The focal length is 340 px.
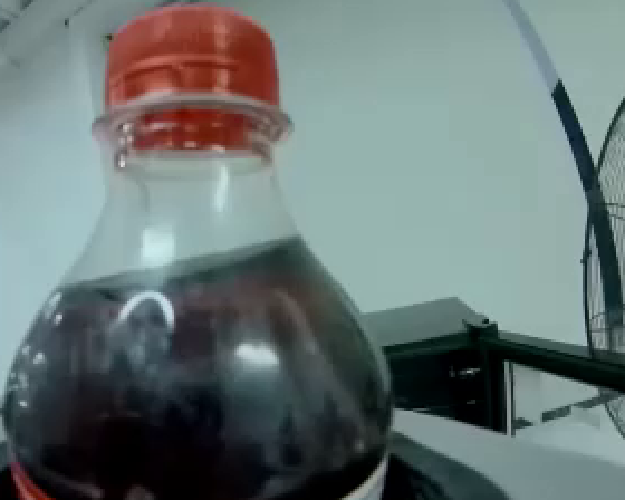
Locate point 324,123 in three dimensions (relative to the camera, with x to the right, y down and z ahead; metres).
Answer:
(0.063, -0.494, 1.309)

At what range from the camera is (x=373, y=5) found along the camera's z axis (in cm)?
125.8

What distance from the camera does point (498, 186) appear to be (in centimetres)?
121.4

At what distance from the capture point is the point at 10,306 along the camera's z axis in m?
1.361

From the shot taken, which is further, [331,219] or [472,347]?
[331,219]

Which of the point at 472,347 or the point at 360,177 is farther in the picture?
the point at 360,177

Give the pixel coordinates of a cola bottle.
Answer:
(199, 434)

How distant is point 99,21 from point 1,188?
44.35 inches

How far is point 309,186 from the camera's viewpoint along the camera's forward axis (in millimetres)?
1325

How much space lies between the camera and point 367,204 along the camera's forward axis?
1.291 metres

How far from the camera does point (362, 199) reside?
1.294 metres

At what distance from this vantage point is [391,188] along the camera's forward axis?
4.190 ft

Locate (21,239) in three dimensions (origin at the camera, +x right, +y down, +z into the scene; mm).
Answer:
(-1516, -41, 1330)

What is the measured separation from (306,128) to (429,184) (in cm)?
51.1

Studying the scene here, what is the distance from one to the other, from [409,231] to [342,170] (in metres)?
0.332

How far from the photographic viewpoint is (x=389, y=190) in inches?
50.33

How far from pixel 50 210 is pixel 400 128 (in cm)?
162.4

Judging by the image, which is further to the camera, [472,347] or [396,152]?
[396,152]
